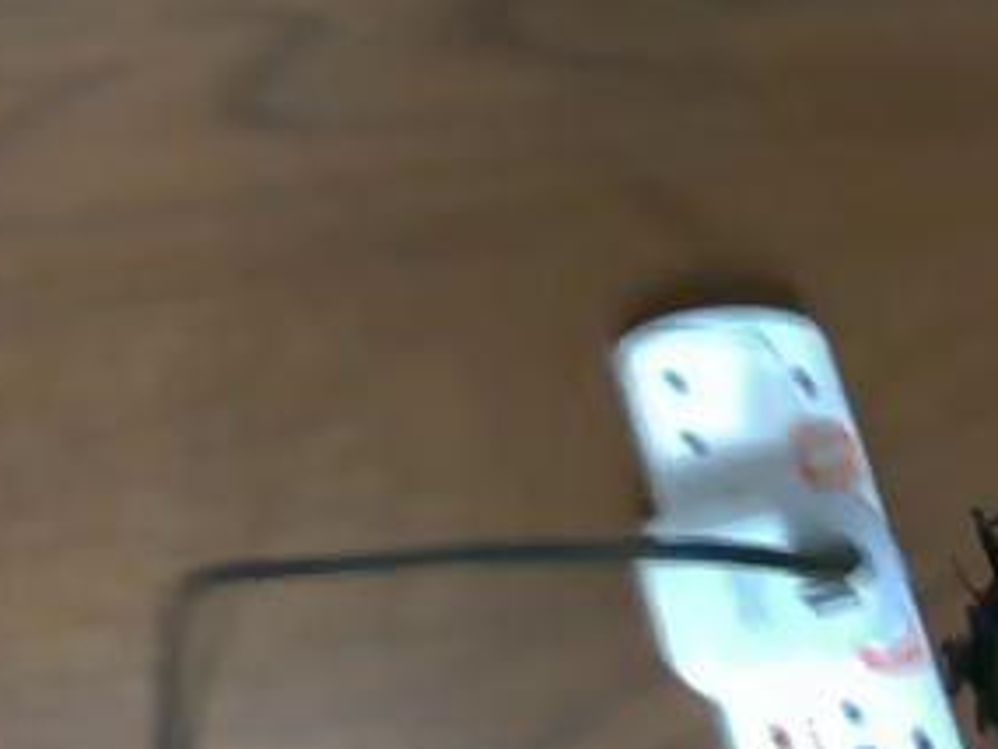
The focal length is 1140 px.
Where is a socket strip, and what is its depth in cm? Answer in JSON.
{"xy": [803, 652], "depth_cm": 31.3}
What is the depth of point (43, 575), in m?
0.38
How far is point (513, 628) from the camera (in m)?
0.37
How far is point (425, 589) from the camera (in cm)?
37.4
